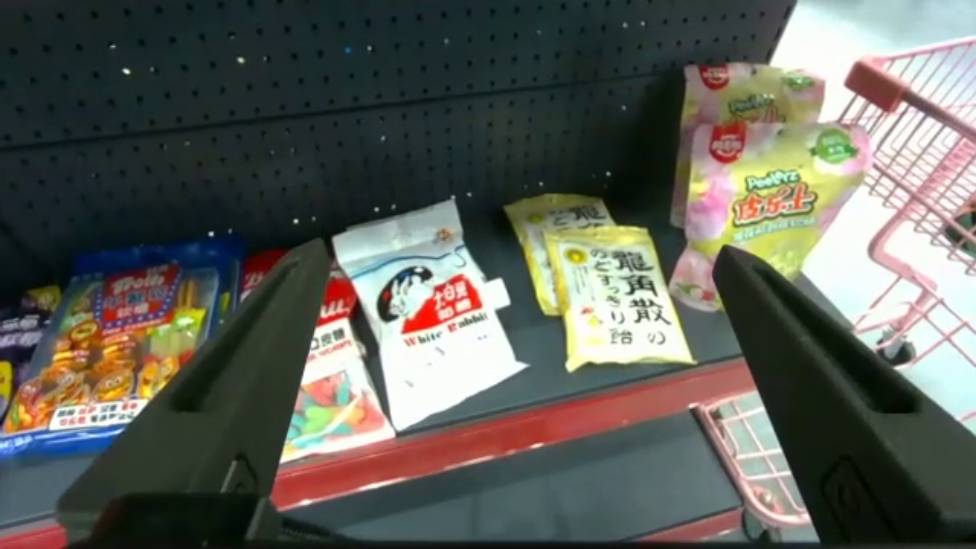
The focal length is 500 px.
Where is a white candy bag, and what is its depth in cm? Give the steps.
Pixel: (404, 260)
Endpoints: (382, 219), (461, 400)
Span in the image = √((461 - 382)² + (400 - 219)²) = 197 px
Physical span ≈ 21.0 cm
Distance from the camera = focal length · physical span / span in the image = 500 · 21.0 / 197 = 53.3 cm
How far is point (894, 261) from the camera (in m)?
0.82
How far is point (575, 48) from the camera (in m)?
0.53
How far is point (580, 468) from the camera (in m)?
0.82
